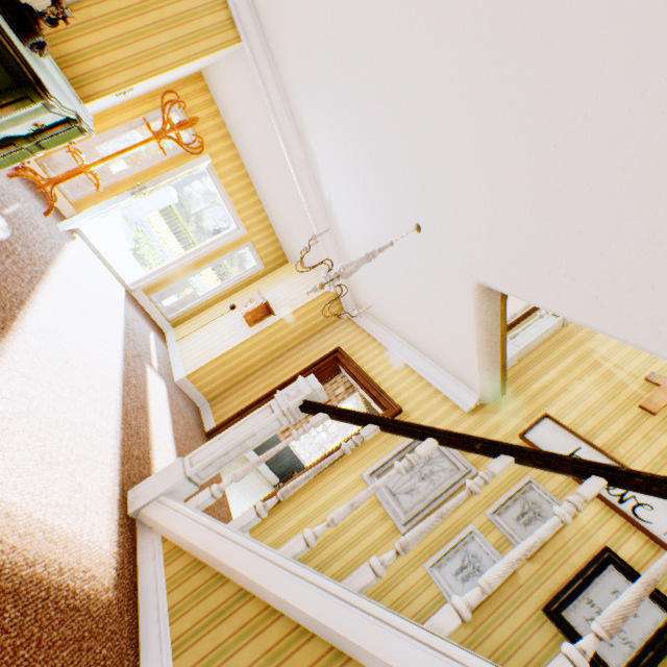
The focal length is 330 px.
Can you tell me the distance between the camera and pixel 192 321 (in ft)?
21.2

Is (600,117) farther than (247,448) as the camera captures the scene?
No

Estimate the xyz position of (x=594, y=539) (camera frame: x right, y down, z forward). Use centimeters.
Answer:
(218, 172, 279)

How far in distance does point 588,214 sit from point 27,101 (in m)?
2.73

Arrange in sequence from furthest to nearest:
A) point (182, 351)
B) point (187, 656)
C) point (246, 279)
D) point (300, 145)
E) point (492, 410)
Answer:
point (246, 279) > point (182, 351) > point (300, 145) > point (492, 410) > point (187, 656)

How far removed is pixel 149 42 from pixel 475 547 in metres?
5.79

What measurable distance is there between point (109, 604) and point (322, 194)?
14.9 feet

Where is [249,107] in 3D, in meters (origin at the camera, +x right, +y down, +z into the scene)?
(-1.18, -3.17, 4.69)

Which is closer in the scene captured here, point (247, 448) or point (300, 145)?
point (247, 448)

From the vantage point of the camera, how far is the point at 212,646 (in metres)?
1.69

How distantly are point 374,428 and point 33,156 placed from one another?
9.71 ft

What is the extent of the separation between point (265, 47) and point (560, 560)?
579 cm

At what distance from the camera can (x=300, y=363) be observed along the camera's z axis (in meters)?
5.59

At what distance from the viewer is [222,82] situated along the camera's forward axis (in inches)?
188

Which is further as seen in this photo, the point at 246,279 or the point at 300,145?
the point at 246,279

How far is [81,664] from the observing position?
145 cm

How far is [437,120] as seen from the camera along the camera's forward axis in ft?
7.55

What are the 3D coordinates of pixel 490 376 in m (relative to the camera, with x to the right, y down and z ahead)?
(1.73, 0.48, 3.68)

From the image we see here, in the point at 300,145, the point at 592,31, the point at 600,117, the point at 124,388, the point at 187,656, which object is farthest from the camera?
the point at 300,145

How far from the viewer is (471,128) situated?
2.11 metres

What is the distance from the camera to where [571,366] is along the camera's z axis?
400 cm

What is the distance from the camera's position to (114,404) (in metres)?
3.02

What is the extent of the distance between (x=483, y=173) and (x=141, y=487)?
3.28 metres
